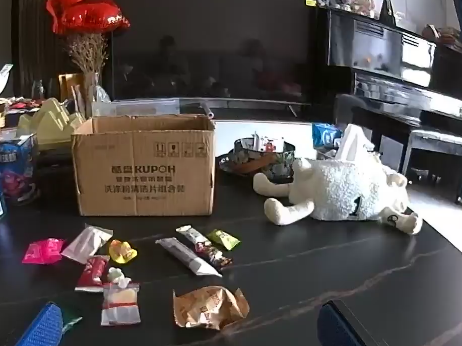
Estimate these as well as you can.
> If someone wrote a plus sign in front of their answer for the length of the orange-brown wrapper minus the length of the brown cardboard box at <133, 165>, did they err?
Yes
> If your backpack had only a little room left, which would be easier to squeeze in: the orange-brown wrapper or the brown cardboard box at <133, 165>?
The orange-brown wrapper
